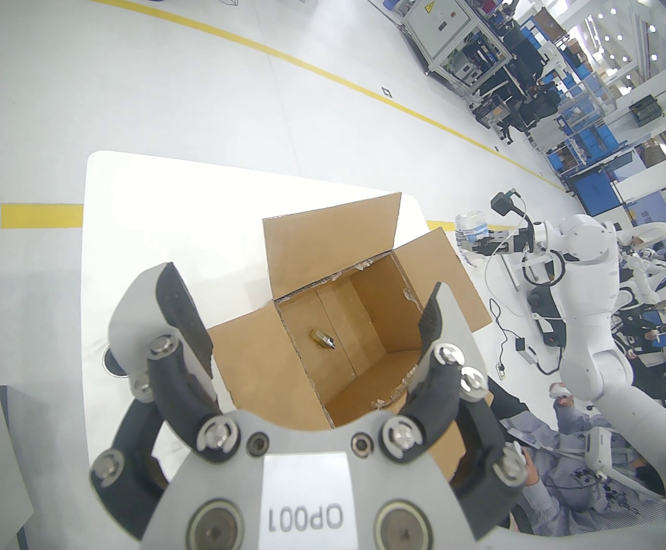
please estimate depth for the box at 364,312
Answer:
Depth: 62.9 centimeters.
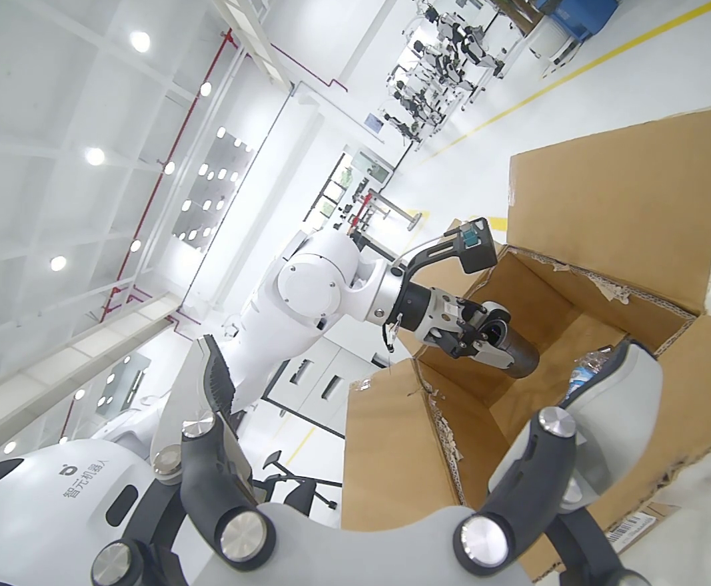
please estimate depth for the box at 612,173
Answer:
Depth: 24.1 centimeters.
